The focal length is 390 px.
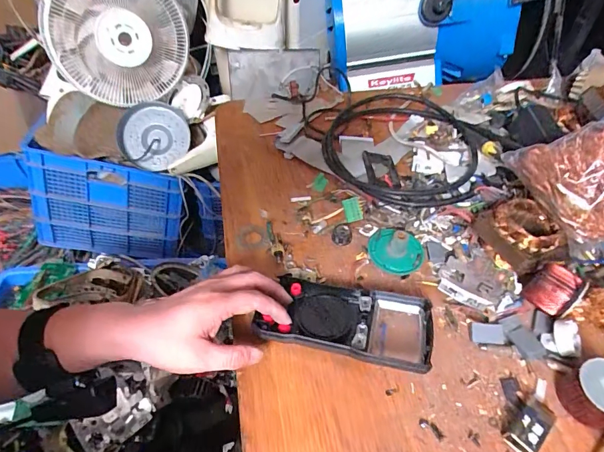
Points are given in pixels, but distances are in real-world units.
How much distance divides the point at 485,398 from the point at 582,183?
0.832 ft

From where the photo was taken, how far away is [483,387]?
0.38 meters

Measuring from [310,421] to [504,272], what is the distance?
0.953 feet

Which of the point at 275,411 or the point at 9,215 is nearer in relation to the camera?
the point at 275,411

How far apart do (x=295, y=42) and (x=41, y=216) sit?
86.6 cm

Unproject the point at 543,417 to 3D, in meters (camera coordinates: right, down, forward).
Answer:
(0.218, 0.172, 0.350)

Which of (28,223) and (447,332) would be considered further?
(28,223)

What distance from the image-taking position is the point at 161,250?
1.24 m

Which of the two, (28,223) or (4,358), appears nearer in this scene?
(4,358)

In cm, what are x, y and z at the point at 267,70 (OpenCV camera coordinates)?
(-9.1, -40.5, 101.4)

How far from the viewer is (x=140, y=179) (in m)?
1.04

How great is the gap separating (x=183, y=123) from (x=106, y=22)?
27.3 centimetres

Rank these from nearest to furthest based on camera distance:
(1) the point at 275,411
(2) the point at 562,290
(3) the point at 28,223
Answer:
(1) the point at 275,411 → (2) the point at 562,290 → (3) the point at 28,223

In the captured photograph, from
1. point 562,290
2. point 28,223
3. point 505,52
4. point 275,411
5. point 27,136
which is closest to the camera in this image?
point 275,411

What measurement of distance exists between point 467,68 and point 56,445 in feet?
3.83

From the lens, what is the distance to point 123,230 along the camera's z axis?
117.0 centimetres

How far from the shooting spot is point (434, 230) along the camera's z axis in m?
0.52

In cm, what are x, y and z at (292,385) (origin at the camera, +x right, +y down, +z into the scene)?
(-1.0, 15.7, 38.4)

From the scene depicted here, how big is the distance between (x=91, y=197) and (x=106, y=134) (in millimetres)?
186

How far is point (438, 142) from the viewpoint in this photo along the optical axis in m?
0.60

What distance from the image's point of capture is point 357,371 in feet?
1.28

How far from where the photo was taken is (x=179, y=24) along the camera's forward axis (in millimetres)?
942

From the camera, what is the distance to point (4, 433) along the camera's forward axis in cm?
60.2
